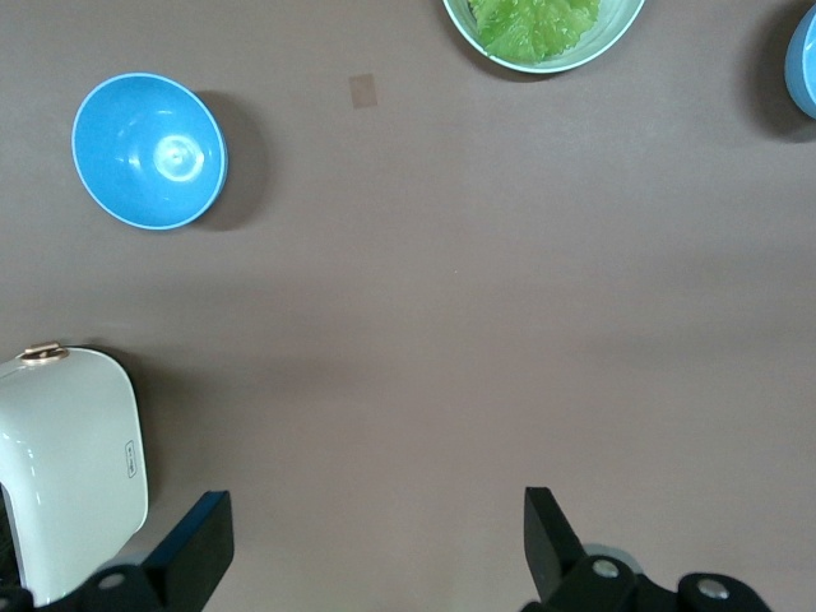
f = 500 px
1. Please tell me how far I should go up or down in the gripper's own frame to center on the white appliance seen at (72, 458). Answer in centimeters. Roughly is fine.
down by 9 centimeters
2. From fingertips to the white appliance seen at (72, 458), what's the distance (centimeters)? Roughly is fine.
approximately 41 centimeters
